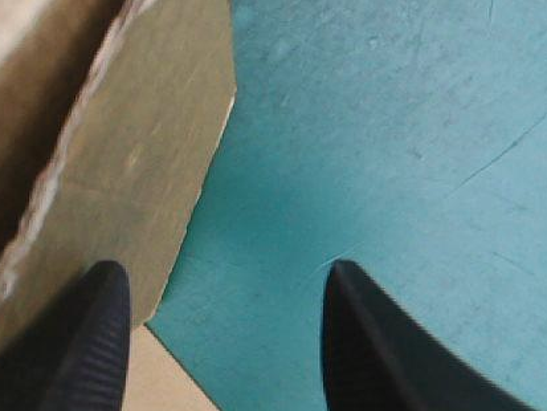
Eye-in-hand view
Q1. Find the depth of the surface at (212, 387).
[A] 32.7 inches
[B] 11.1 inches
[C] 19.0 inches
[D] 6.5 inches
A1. B

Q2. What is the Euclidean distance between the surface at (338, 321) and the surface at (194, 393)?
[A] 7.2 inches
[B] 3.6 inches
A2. A

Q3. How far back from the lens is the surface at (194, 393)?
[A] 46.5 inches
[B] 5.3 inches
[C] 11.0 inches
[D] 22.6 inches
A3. C

